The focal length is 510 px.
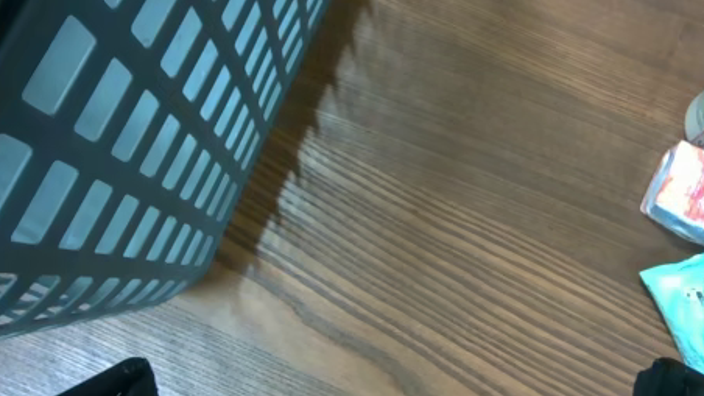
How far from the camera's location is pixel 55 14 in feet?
0.44

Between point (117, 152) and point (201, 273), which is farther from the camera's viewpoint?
point (201, 273)

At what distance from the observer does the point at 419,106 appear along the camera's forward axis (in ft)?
1.27

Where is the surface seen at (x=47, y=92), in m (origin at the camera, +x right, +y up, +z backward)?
(-0.081, 0.028, -0.144)

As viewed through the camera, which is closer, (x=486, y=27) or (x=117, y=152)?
(x=117, y=152)

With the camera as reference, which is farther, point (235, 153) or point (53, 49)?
point (235, 153)

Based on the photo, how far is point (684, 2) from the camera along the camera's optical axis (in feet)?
1.27

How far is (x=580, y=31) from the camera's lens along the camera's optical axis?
0.39 metres

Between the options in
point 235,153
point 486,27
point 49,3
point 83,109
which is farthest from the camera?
point 486,27

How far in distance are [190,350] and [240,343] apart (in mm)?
35

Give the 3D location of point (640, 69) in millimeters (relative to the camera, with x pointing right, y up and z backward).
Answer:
(228, 102, -378)

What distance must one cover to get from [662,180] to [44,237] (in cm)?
35.5

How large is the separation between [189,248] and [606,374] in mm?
282

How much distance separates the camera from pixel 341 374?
345mm

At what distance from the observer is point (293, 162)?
387 millimetres

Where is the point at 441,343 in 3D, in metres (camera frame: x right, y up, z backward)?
(0.062, -0.101, -0.343)

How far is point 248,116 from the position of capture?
0.31m

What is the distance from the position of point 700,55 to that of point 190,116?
384 mm

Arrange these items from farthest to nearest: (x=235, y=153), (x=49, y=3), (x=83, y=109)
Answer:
(x=235, y=153) → (x=83, y=109) → (x=49, y=3)

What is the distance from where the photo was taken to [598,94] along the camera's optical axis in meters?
0.38

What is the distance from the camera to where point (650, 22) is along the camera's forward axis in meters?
0.39

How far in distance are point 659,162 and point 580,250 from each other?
0.306 ft

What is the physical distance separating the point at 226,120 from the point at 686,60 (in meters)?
0.35
